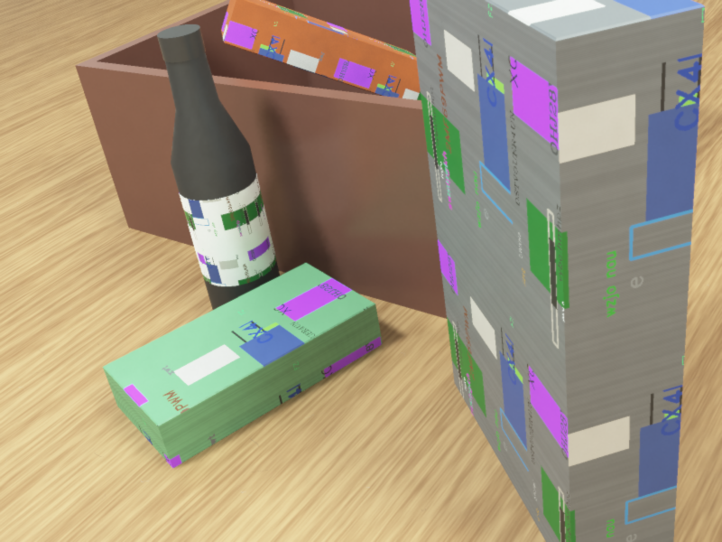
How far is the bottle at x=215, y=175 from where the picture was taken?
(a) 24.5 inches
(b) 42.4 inches
a
Would you say the box at x=320, y=48 sits under 13 inches away from the camera?
(a) Yes
(b) No
b
What's the straight distance from the bottle at x=215, y=175 over to the spot at pixel x=230, y=212?
(a) 2.7 inches
(b) 1.2 inches
(c) 0.6 inches
(d) 0.3 inches
b
Identify the one closer to the camera: the spot at pixel x=350, y=208 or the spot at pixel x=544, y=419.
(a) the spot at pixel x=350, y=208
(b) the spot at pixel x=544, y=419
b
How far back from the lens is the spot at pixel x=573, y=94?
(a) 12.1 inches
(b) 22.9 inches
a
How much distance separates the camera from the spot at pixel x=230, y=212?
(a) 35.8 inches
(b) 25.2 inches
b
